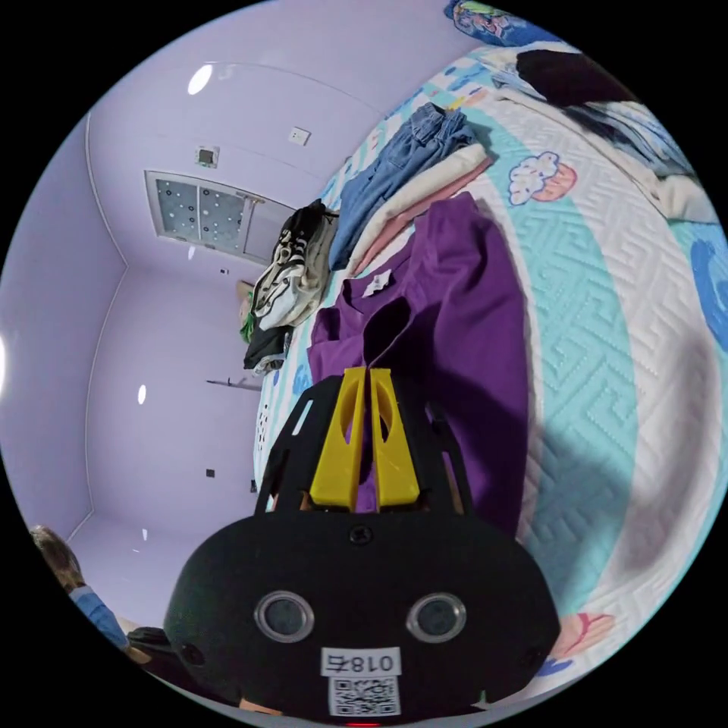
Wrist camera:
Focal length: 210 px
point (216, 359) depth from viewpoint (inches): 90.4
deeper of point (524, 318) and point (439, 211): point (439, 211)
proximity winner point (205, 274) vs point (481, 371): point (481, 371)
